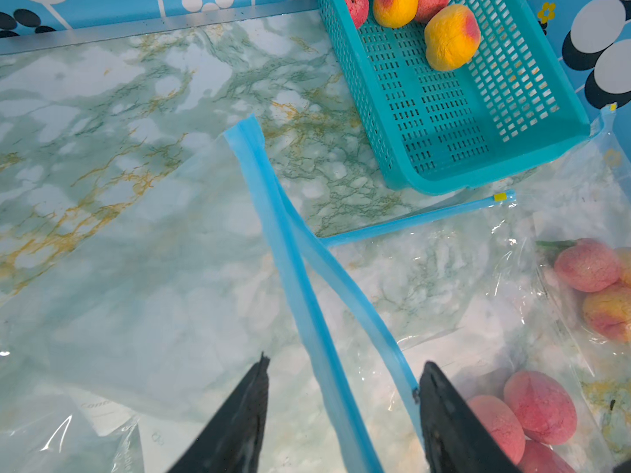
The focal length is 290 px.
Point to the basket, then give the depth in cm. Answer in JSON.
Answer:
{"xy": [495, 169], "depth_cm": 27.6}

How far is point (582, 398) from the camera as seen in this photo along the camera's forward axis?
0.352 meters

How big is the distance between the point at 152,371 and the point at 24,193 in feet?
0.660

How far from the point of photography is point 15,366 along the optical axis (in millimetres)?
275

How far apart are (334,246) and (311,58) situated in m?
0.245

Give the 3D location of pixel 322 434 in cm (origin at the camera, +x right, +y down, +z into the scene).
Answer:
(0.9, 18.2, 30.1)

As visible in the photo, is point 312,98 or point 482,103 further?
point 482,103

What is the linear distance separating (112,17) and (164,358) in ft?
1.224

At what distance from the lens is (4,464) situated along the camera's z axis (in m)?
0.263

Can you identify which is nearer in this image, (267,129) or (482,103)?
(267,129)

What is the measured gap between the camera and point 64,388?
27.7cm

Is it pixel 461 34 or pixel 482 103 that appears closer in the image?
pixel 461 34

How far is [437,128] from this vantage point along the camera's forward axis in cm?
39.1

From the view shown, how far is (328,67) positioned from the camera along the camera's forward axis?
1.265 ft

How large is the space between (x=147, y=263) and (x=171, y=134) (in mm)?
135

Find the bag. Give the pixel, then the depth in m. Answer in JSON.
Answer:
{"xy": [163, 284], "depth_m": 0.304}

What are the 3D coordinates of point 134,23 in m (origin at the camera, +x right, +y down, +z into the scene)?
(-0.220, -0.244, 0.355)

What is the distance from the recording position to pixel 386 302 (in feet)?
1.102

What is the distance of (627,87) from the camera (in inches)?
16.72
